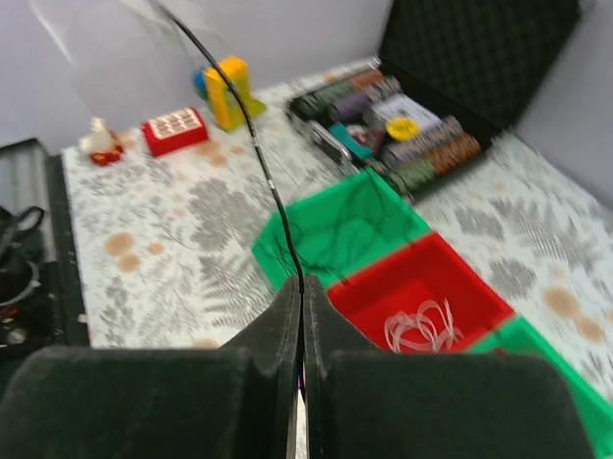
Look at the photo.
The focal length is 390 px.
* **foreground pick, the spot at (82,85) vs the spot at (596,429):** The spot at (596,429)
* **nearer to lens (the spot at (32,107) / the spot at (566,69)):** The spot at (566,69)
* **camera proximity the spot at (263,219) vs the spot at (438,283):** The spot at (438,283)
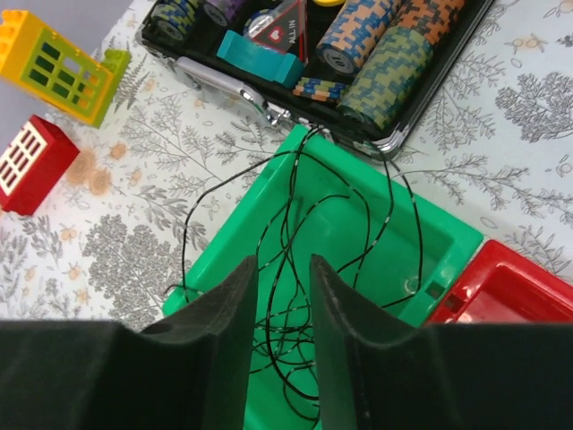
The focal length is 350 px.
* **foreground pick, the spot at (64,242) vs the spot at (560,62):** The spot at (560,62)
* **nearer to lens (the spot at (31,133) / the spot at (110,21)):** The spot at (31,133)
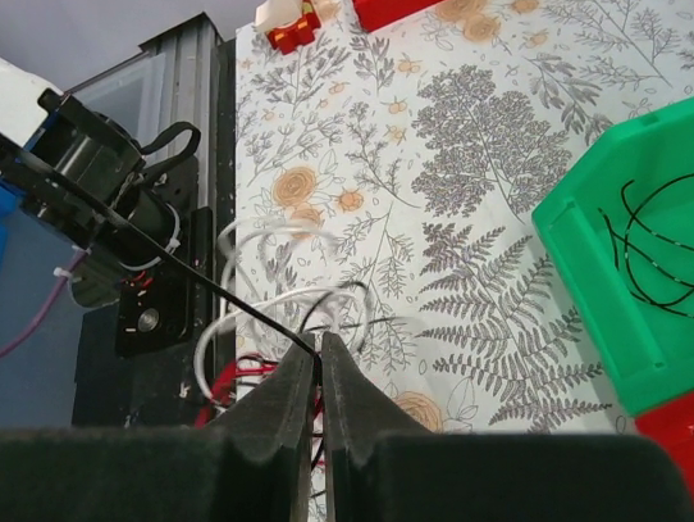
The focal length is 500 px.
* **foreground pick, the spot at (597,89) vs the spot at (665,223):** The spot at (665,223)
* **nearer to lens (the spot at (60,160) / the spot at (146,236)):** The spot at (60,160)
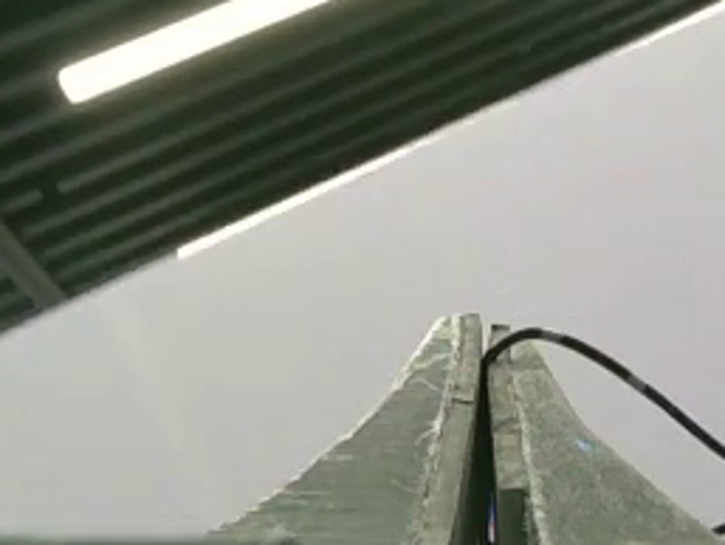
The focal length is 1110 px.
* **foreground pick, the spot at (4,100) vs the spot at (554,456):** The spot at (554,456)
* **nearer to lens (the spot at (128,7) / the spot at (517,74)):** The spot at (128,7)
